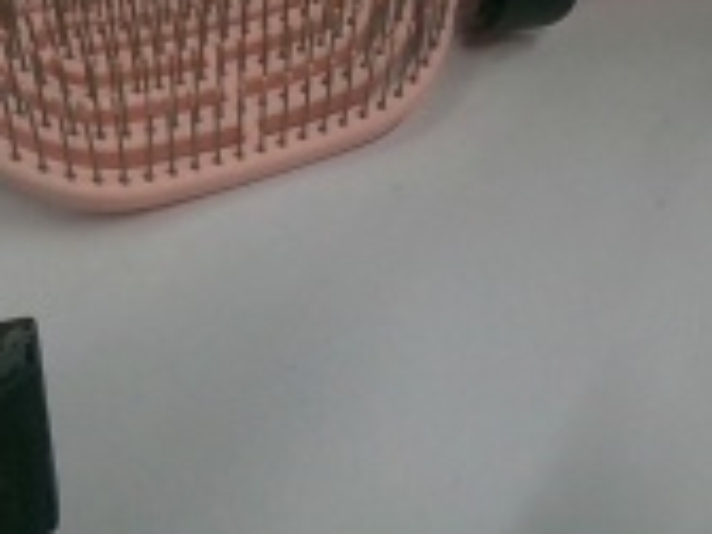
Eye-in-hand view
Please tell me the depth of the brush near (171, 40) as seen from the camera. Answer in a sentence. Judging by eye, the brush near (171, 40) is 0.206 metres from the camera.
Depth estimate for the point at (548, 392), please. Answer in a sentence. The depth of the point at (548, 392) is 0.172 metres.
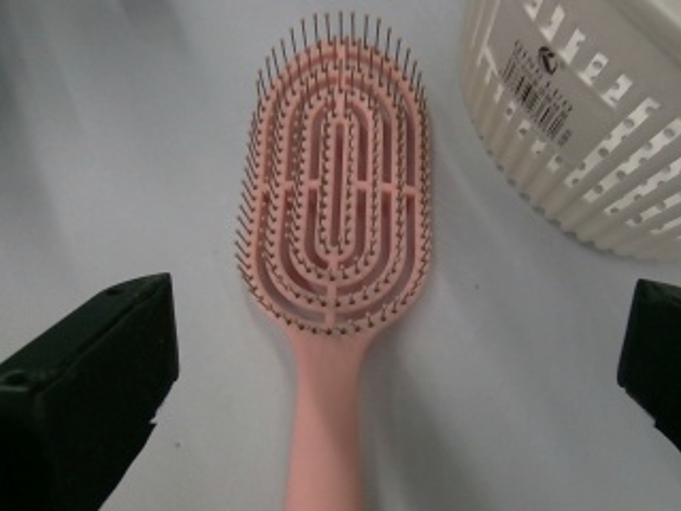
Please tell me the depth of the basket near (635, 137) as seen from the camera. Answer in a sentence. Judging by eye, the basket near (635, 137) is 0.115 metres from the camera.
Depth estimate for the hairbrush near (337, 224), please. Answer in a sentence. The depth of the hairbrush near (337, 224) is 0.175 metres.
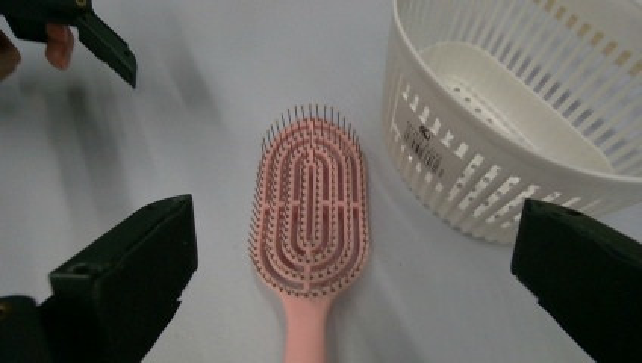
Please tell me the depth of the hairbrush near (314, 198) as seen from the camera. Answer in a sentence. Judging by eye, the hairbrush near (314, 198) is 0.209 metres from the camera.
Depth estimate for the basket near (486, 152), please. Answer in a sentence. The depth of the basket near (486, 152) is 0.132 metres.
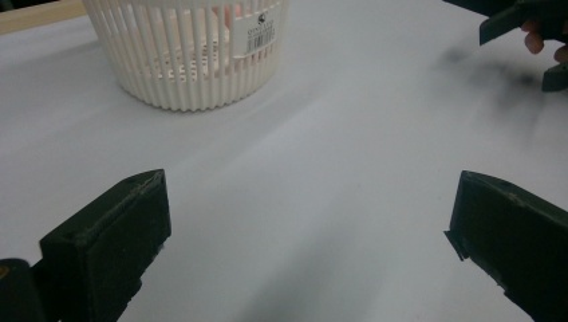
Please tell me the depth of the basket near (194, 54) as seen from the camera. Answer in a sentence. Judging by eye, the basket near (194, 54) is 0.193 metres from the camera.
Depth estimate for the point at (371, 232), please. Answer in a sentence. The depth of the point at (371, 232) is 0.184 metres.
